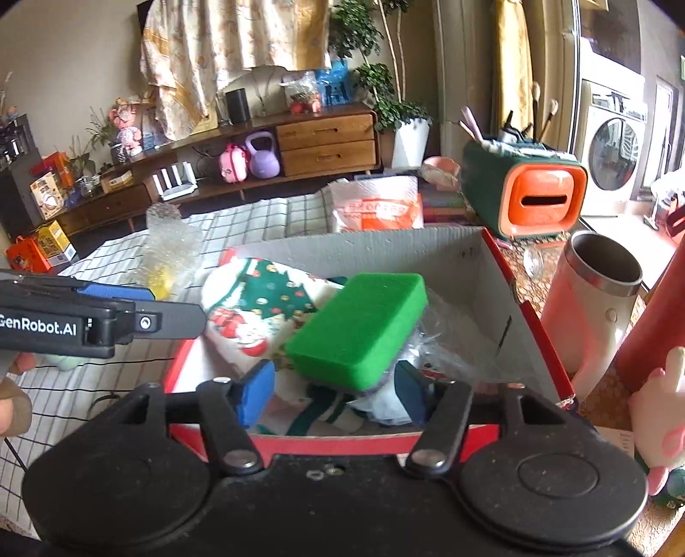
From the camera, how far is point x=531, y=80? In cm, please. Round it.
About 104 cm.

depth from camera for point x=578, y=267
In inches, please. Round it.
About 8 in from the camera.

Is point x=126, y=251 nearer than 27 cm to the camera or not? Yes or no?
no

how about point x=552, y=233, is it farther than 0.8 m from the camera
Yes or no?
no

